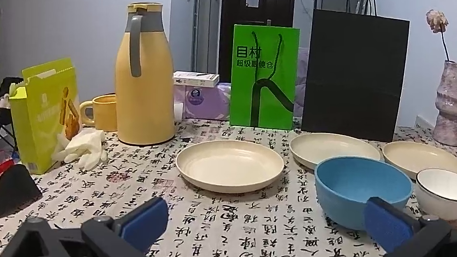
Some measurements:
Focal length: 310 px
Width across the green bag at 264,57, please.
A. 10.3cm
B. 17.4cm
B.
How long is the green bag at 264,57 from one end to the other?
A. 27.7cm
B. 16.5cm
A.
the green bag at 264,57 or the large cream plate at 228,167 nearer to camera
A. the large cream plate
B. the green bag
A.
